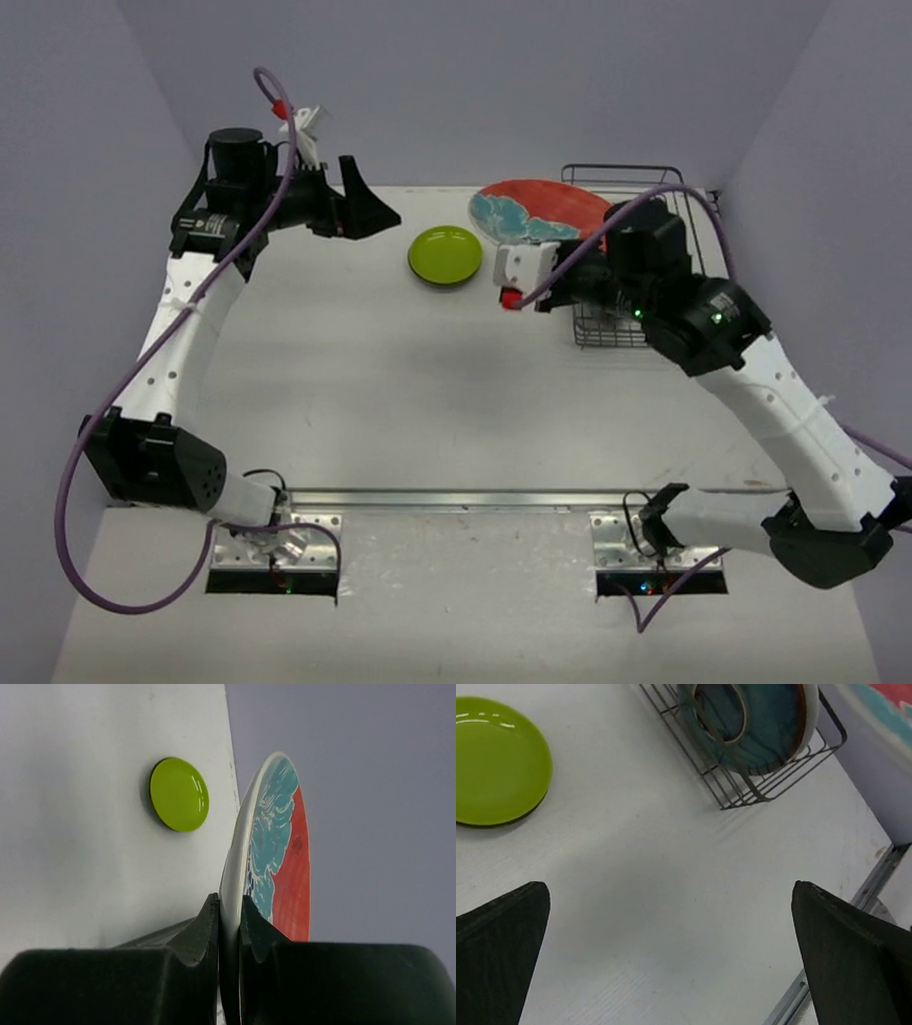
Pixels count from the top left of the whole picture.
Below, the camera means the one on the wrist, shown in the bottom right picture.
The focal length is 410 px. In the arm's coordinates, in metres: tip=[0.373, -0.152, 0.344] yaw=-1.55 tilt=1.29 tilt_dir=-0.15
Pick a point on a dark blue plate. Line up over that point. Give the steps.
Dark blue plate: pixel (743, 693)
Where the gripper would land: (517, 962)
Offset right in the image ≈ 0.188 m
Offset up in the image ≈ 0.303 m
Image right, in the arm's axes = (cos(yaw), sin(yaw)) = (cos(-1.55), sin(-1.55)) = (0.021, -1.000)
Image up, in the arm's axes = (-sin(yaw), cos(yaw)) = (1.000, 0.021)
Move = offset right * image right + offset up * image up = 0.188 * (0.021, -1.000) + 0.303 * (1.000, 0.021) = (0.307, -0.182) m
Goal = tip + move = (0.373, -0.152) + (0.307, -0.182) = (0.680, -0.334) m
Distance to move = sqrt(0.307^2 + (-0.182)^2) = 0.357 m
Already lined up (within 0.02 m)? 0.357 >= 0.02, so no
